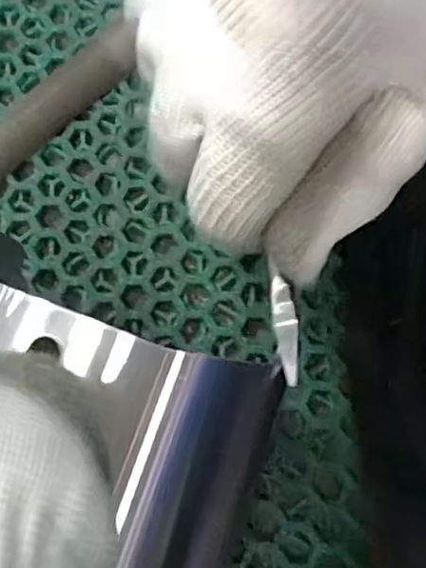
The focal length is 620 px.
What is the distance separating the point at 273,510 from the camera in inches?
8.25

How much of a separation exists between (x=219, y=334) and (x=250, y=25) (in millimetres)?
119

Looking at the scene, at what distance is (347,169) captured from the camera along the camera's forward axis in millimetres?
137

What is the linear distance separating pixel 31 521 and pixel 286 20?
0.322ft

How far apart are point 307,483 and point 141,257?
0.092m

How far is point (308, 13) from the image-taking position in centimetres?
11.7

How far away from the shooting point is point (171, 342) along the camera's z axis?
21.7 cm

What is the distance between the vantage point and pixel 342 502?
20.8cm

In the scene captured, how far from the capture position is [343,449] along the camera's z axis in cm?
21.1

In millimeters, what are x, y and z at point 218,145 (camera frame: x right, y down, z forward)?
(1, -30, 132)

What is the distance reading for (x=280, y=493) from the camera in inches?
8.29

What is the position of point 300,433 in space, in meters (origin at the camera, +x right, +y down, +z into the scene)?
(0.028, 0.047, 0.214)

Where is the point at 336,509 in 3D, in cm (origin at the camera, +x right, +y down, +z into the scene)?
(3.8, 6.9, 20.8)

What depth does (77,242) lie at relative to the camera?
22.2cm

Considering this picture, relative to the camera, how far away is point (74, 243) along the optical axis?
222 millimetres

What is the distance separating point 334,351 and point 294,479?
42 mm

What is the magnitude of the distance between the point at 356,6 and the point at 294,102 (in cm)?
2.2
